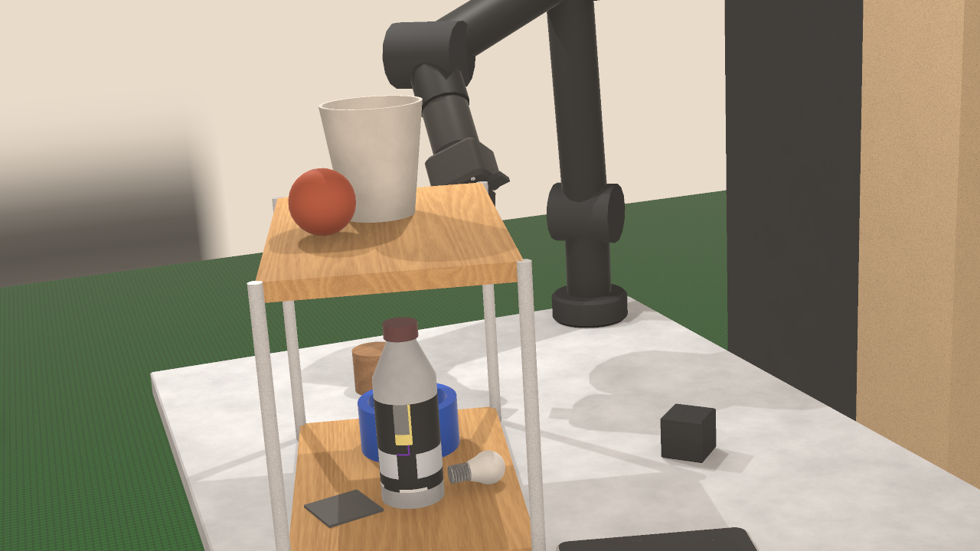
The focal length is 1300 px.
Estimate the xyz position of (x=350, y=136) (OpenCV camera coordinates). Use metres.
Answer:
(-0.119, -0.119, 1.112)

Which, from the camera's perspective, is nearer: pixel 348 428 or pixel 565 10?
pixel 348 428

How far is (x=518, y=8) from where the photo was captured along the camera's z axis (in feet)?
4.847

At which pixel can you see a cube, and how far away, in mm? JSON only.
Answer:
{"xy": [688, 432], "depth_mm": 1218}

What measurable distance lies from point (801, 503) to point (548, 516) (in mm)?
219

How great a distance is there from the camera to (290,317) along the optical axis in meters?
1.299

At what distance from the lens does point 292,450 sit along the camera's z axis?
51.51 inches

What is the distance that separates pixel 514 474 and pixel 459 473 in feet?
0.199

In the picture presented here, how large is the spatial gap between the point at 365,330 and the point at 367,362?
3114 millimetres

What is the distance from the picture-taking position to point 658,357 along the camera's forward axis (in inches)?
59.91

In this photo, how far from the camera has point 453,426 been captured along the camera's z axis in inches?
48.71

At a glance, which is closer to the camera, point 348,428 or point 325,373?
point 348,428

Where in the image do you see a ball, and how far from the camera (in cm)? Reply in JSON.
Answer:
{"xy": [321, 201], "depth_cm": 106.8}

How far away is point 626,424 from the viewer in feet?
4.347

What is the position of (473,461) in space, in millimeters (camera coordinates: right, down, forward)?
(-15, 165, 1152)

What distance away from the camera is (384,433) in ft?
3.649

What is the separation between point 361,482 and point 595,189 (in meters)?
0.578

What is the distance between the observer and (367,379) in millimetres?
1443

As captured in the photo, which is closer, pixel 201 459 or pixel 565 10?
pixel 201 459
